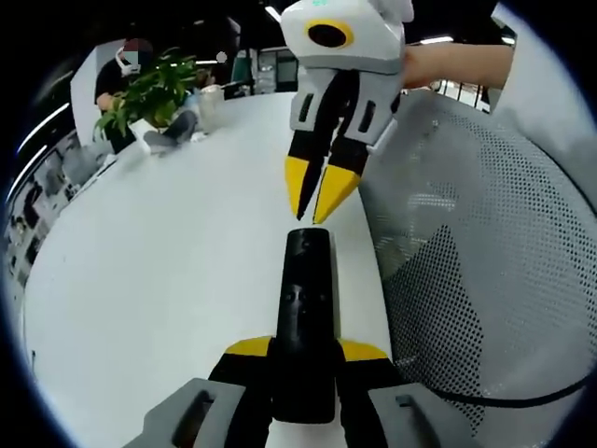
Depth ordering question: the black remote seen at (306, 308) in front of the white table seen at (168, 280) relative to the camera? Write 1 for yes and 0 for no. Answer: 1
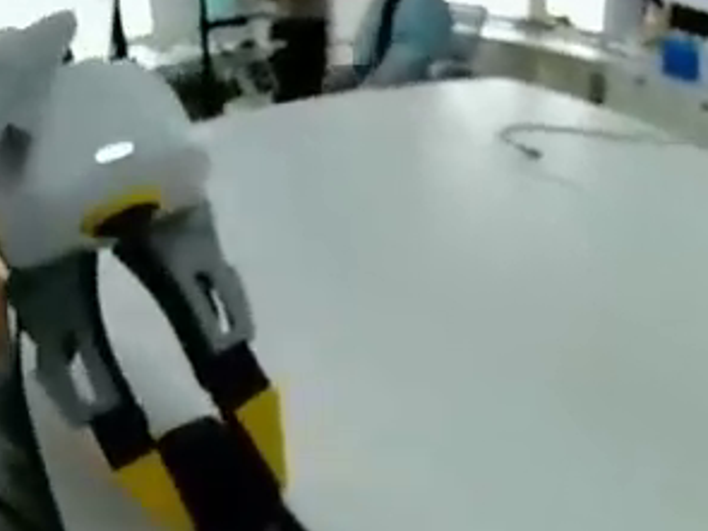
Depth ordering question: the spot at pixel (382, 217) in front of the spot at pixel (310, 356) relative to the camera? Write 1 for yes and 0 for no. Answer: 0
